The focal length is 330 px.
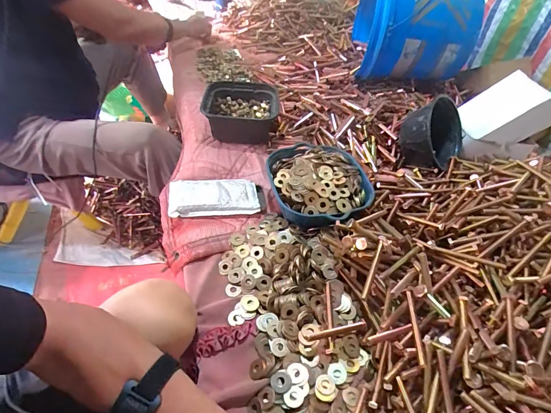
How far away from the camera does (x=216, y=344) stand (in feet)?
1.487

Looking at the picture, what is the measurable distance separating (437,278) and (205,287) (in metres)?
0.353

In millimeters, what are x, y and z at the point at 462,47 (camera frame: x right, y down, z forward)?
(479, -407, 849)

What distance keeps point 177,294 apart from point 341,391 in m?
0.244

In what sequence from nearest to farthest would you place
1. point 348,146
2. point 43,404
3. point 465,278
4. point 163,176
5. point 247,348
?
point 43,404, point 247,348, point 465,278, point 348,146, point 163,176

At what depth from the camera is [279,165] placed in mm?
637

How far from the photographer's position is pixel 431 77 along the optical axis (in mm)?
922

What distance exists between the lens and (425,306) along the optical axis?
0.461m

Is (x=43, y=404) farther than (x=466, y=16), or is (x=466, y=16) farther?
(x=466, y=16)

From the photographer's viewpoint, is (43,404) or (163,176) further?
(163,176)

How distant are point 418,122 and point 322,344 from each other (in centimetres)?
51.7

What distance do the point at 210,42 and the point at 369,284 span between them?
97.6 cm

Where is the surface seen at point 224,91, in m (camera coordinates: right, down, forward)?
(-0.121, -0.273, 0.786)

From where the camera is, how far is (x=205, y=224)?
588 millimetres

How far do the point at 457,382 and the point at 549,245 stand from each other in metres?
0.278

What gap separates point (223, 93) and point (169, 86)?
56.21 inches

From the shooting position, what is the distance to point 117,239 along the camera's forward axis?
42.86 inches

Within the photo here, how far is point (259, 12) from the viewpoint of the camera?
4.341 ft

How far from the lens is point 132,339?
0.340 m

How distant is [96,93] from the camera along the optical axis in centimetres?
98.3

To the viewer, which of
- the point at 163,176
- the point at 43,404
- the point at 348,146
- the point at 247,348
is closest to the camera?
the point at 43,404

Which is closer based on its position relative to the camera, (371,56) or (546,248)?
(546,248)

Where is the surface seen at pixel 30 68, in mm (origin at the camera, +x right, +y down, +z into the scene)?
(-680, -383, 918)
